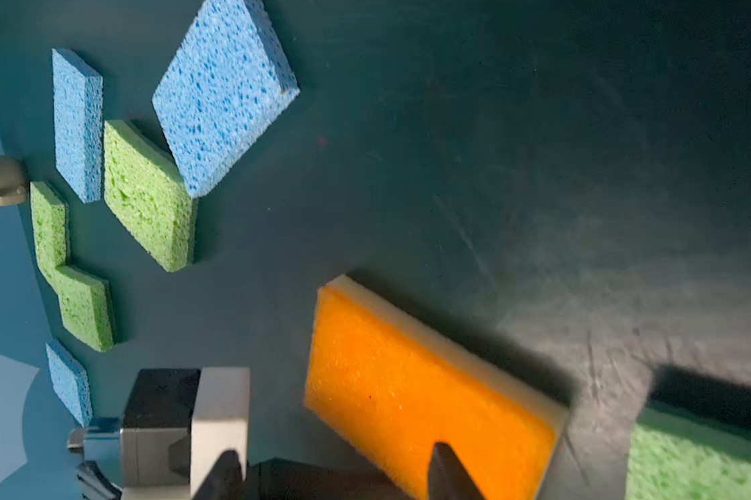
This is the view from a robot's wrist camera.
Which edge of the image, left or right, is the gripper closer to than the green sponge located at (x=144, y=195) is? right
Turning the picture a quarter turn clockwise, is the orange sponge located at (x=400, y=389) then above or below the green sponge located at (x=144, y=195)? below
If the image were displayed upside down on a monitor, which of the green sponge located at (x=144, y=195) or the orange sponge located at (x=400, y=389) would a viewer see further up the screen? the orange sponge
